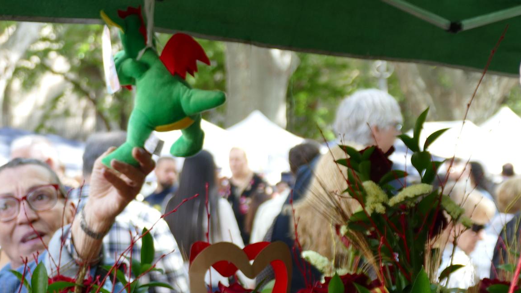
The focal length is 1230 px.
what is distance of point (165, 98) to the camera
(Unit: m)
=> The depth of point (165, 98) is 1.74 m.
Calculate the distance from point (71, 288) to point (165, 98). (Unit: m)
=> distance from point (71, 288) to point (165, 98) is roughly 0.32 m
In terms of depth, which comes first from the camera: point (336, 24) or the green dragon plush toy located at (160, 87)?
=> Comparing point (336, 24) and the green dragon plush toy located at (160, 87), the smaller distance from the camera belongs to the green dragon plush toy located at (160, 87).
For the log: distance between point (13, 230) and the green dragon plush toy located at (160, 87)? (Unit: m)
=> The green dragon plush toy located at (160, 87) lies at a distance from point (13, 230) of about 0.55 m.
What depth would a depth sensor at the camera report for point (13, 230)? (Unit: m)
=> The estimated depth of point (13, 230) from the camera is 2.20 m.
